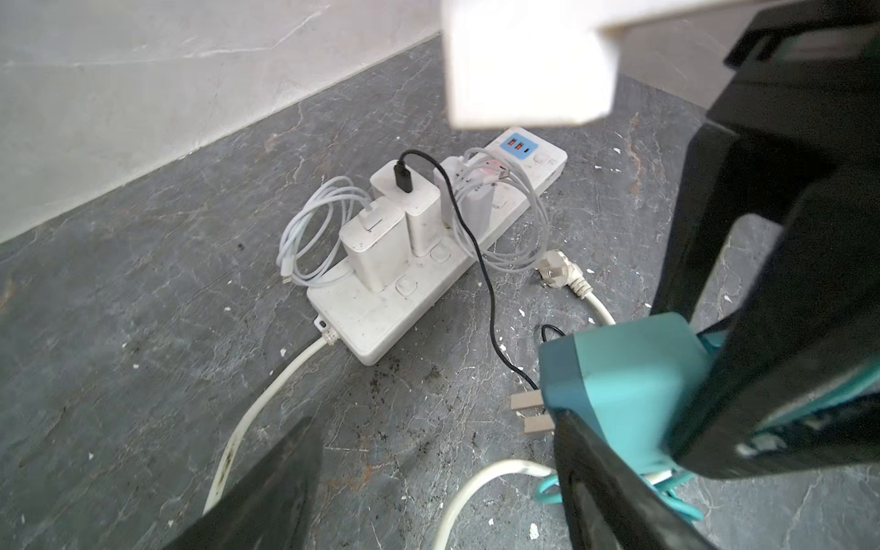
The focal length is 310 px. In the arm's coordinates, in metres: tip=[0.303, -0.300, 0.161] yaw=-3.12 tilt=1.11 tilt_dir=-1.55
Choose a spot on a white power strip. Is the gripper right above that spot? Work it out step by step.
White power strip: at (371, 317)
Spot straight below the gripper: (440, 476)
Offset right in the image ~ -0.054 m
Offset up in the image ~ 0.097 m
Image right, in the arm's axes = (cos(yaw), sin(yaw)) = (cos(-3.12), sin(-3.12)) = (-1.000, -0.022)
Image up, in the arm's axes = (-sin(yaw), cos(yaw)) = (0.022, -1.000)
Move = offset right * image right + offset up * image up = -0.054 * (-1.000, -0.022) + 0.097 * (0.022, -1.000) = (0.056, -0.096) m
New position = tip + move = (0.303, -0.300) + (0.056, -0.096) = (0.359, -0.396) m
Length of the move = sqrt(0.056**2 + (-0.096)**2) = 0.111 m
Lined up (within 0.02 m)? 0.111 >= 0.02, so no
